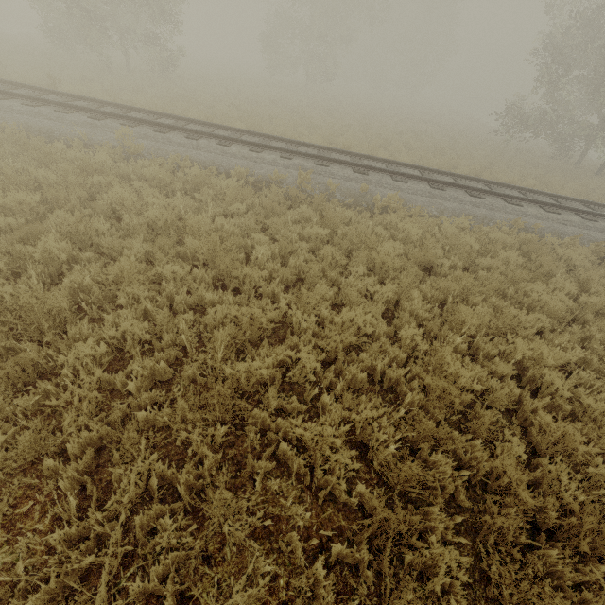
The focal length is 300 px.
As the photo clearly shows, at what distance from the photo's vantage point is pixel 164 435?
10.3 ft

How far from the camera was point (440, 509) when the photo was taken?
10.6 ft

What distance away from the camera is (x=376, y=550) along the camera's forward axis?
2.91 meters

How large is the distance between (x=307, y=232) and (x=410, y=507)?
5568 mm

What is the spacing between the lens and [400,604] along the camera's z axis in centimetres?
225

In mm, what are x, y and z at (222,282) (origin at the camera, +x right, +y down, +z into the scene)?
(-1367, -348, 5176)

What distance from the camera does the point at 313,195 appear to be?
362 inches

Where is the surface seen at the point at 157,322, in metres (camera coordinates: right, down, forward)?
(-2.01, 0.28, 4.20)

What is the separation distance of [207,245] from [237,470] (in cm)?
372

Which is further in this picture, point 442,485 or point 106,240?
point 106,240

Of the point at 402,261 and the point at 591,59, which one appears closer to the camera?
the point at 402,261

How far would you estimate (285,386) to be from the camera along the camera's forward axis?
4.16 m

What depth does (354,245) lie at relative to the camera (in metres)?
7.00

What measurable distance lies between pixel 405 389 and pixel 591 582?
2322 millimetres

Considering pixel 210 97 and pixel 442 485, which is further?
pixel 210 97

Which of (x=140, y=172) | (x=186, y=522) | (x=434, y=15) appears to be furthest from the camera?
(x=434, y=15)

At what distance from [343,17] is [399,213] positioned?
101ft

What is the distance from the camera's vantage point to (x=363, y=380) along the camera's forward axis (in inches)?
165

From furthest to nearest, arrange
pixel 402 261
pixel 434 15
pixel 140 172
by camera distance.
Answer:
pixel 434 15
pixel 140 172
pixel 402 261

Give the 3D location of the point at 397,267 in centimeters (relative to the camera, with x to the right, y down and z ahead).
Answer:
(196, -71, 624)

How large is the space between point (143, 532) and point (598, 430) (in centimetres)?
551

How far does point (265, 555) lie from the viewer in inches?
108
